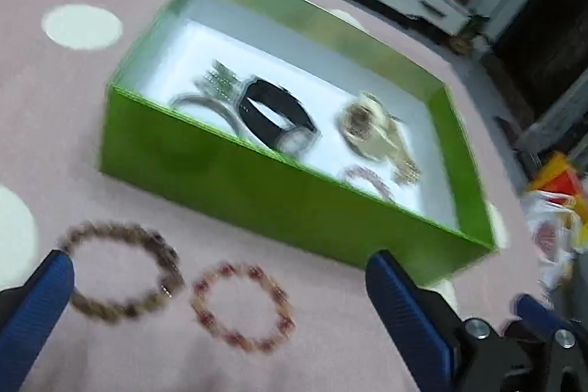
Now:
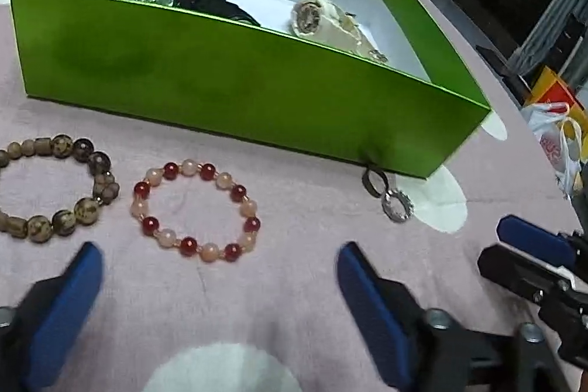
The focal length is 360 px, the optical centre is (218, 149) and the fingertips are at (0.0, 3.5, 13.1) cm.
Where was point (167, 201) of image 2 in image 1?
[221, 296]
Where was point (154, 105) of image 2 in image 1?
[221, 210]
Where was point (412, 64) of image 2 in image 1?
[440, 183]
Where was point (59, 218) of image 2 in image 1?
[132, 306]
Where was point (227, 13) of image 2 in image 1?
[288, 112]
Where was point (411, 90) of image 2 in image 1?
[435, 230]
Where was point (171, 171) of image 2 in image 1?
[227, 270]
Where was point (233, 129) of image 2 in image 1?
[283, 237]
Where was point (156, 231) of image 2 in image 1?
[210, 322]
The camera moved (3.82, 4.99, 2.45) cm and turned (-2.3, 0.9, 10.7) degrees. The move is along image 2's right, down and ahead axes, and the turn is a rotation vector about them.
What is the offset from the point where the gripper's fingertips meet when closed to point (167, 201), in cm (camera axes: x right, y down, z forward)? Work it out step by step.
Same point in image 1: (221, 296)
Lens distortion: too large to triangulate
Depth by eye ≈ 17.3 cm
Right of the camera = (x − centre x) × depth ÷ focal length = (167 − 218) × 17.3 ÷ 360 = -2.5 cm
Down from the camera = (y − centre y) × depth ÷ focal length = (201 − 149) × 17.3 ÷ 360 = 2.5 cm
From the fingertips = (right, down, depth) − fingertips = (-2.5, 2.5, 17.3) − (0.0, 3.5, 13.1) = (-2.5, -1.0, 4.2) cm
Would closing now pinch that exact spot? no
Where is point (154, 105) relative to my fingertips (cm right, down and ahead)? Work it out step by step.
Same point in image 1: (221, 210)
Lens distortion: small
Corrected for the turn = (221, 210) rotated by (2.3, -0.9, -10.7) degrees = (225, 194)
Disparity in y = 194 − 105 = 89 px
Pixels from centre = 194 − 149 = 45 px
Depth = (focal length × move down − pixels from centre × move ahead) ÷ disparity = (360 × 4.99 − 45 × 2.45) ÷ 89 = (1796.4 − 110.25) ÷ 89 = 1686.15 ÷ 89 = 18.9 cm
Right of the camera = (x − centre x) × depth ÷ focal length = (154 − 218) × 18.9 ÷ 360 = -3.4 cm
Down from the camera = (y − centre y) × depth ÷ focal length = (105 − 149) × 18.9 ÷ 360 = -2.3 cm
From the fingertips = (right, down, depth) − fingertips = (-3.4, -2.3, 18.9) − (0.0, 3.5, 13.1) = (-3.4, -5.8, 5.8) cm
Would closing now pinch that exact spot? no
